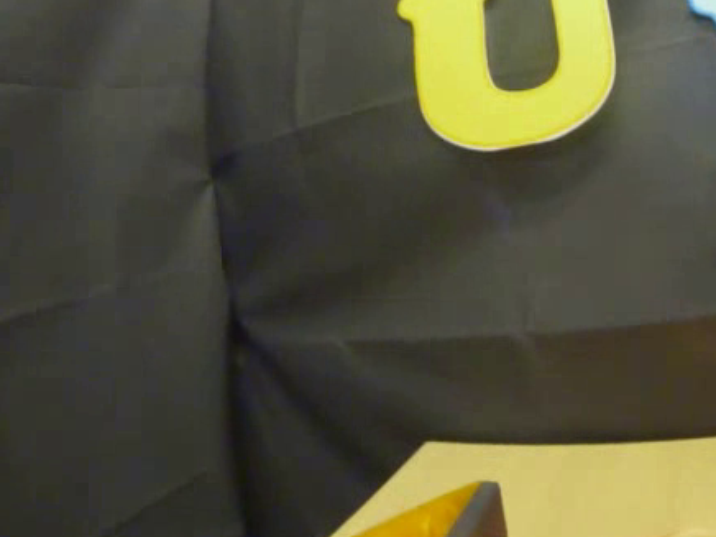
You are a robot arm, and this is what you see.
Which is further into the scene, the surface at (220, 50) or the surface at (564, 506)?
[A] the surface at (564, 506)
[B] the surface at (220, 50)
B
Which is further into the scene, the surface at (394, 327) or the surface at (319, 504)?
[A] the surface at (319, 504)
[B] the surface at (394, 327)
A
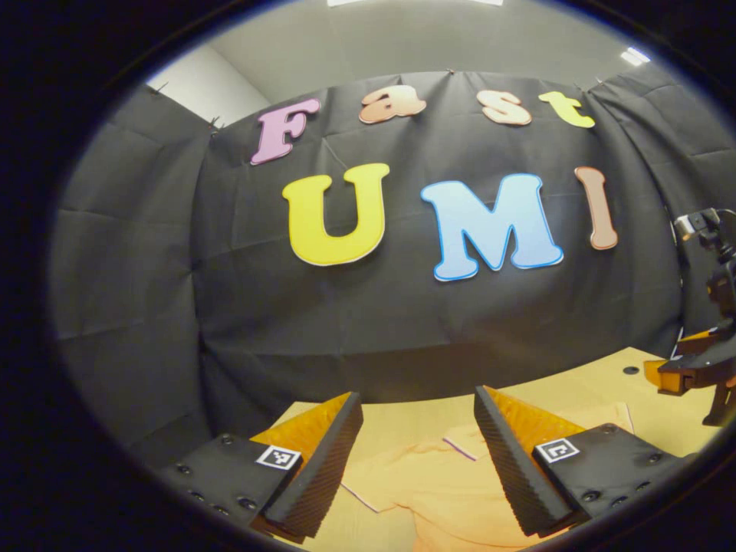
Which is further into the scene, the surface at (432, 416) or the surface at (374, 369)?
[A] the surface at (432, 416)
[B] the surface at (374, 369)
B
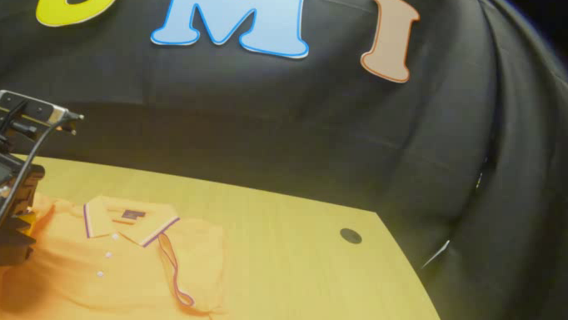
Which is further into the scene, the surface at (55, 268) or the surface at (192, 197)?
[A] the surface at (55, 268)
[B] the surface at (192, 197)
B
